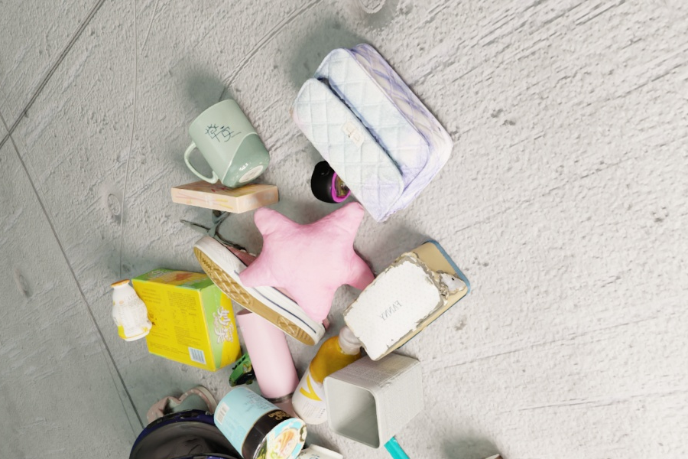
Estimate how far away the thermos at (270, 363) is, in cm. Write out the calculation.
Edge pixels: (254, 313), (289, 413)
True span across the line of sight ≈ 17.3 cm
Span in the image = sqrt((289 - 254)^2 + (413 - 313)^2) = 106 px
Focal length ≈ 700 px
Depth = focal length * true span / span in the image = 700 * 17.3 / 106 = 114.2 cm
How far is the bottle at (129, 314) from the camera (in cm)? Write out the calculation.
Edge pixels: (119, 281), (139, 339)
True span across the line of sight ≈ 11.2 cm
Span in the image = sqrt((139 - 119)^2 + (339 - 281)^2) = 61 px
Depth = focal length * true span / span in the image = 700 * 11.2 / 61 = 128.5 cm
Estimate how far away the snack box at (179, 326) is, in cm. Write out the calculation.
Edge pixels: (130, 280), (241, 354)
True span across the line of sight ≈ 24.2 cm
Span in the image = sqrt((241 - 130)^2 + (354 - 280)^2) = 133 px
Depth = focal length * true span / span in the image = 700 * 24.2 / 133 = 127.4 cm
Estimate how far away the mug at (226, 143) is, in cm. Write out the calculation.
Edge pixels: (201, 112), (249, 182)
True span across the line of sight ≈ 12.5 cm
Span in the image = sqrt((249 - 201)^2 + (182 - 112)^2) = 85 px
Depth = focal length * true span / span in the image = 700 * 12.5 / 85 = 102.9 cm
